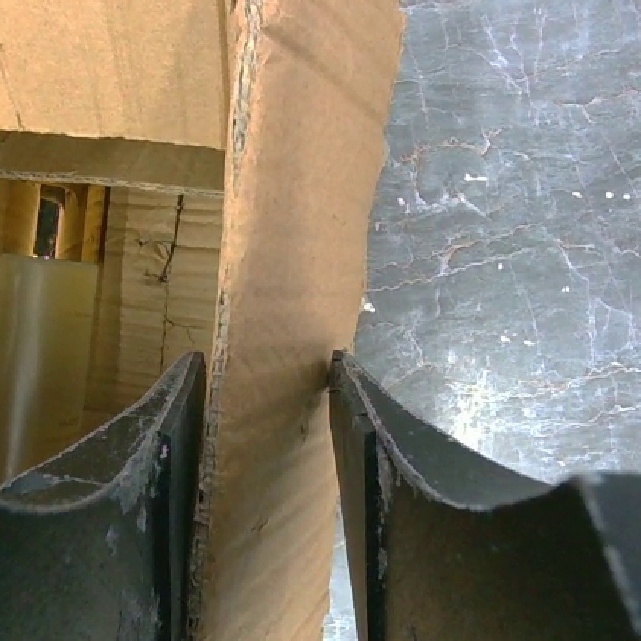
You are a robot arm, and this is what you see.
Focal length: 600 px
**Which way should the camera pan to push the pale tube out of the frame as quickly as possible: right or left?**
right

**Should a person facing the camera turn left to look at the pale tube?**
no

**Which half of the picture (left or right) would you mask so that the part of the box at x=203, y=73 stays visible?**
right

